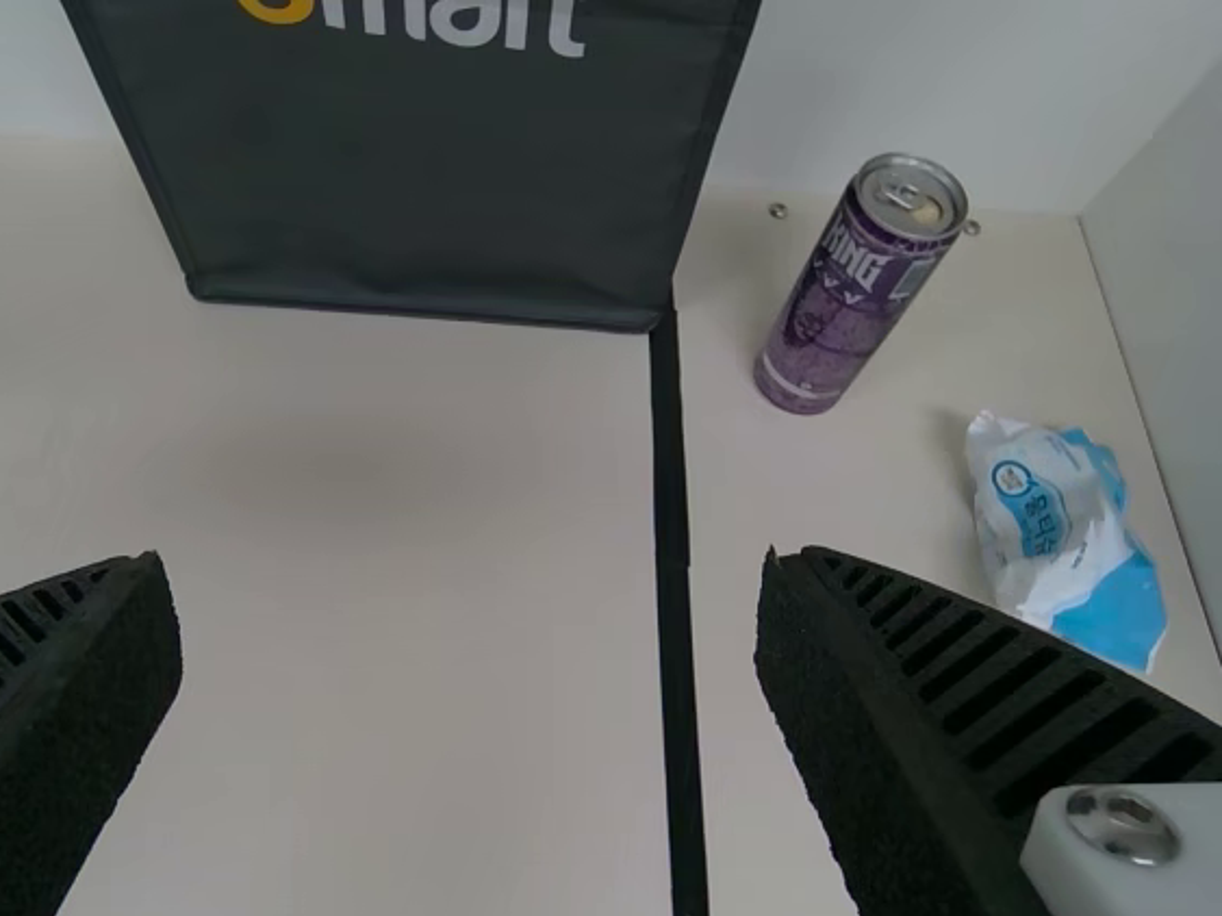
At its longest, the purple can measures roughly 154 millimeters.
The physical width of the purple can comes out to 55 millimeters.
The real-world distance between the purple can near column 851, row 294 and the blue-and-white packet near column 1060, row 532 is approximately 170 millimeters.
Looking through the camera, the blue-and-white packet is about 445 millimeters away.
